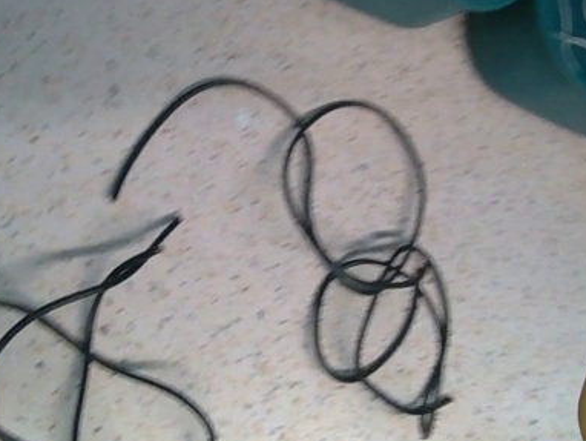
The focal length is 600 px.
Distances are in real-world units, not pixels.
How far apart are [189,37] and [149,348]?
14.6 cm

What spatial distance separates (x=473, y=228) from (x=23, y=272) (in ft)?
0.805

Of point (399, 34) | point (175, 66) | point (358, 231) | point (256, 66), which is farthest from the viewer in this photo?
point (399, 34)

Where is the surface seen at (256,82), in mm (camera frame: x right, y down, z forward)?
(-18, -70, 298)

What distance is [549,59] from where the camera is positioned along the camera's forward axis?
1.024 feet

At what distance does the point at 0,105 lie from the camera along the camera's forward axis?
241mm

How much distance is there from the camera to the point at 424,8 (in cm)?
29.8

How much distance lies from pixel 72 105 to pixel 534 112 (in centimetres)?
27.6

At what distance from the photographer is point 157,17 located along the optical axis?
27.6cm

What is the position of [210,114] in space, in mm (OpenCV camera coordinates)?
(-40, -51, 285)

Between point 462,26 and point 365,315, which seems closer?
point 365,315

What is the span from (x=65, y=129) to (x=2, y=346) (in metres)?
0.091

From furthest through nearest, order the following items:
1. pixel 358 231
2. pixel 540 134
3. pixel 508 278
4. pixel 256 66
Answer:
pixel 540 134 → pixel 508 278 → pixel 358 231 → pixel 256 66

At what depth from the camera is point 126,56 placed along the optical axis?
26.8cm

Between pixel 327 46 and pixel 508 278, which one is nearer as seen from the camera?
pixel 327 46

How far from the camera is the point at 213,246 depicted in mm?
280

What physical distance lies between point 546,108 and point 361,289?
0.165 m

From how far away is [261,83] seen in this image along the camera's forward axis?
29.9cm

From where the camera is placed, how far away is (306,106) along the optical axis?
310mm

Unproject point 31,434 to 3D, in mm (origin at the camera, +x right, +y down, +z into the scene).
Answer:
(-103, 84, 239)

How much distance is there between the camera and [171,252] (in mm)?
271

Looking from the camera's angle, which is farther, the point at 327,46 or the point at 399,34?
the point at 399,34

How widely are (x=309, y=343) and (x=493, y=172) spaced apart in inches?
6.34
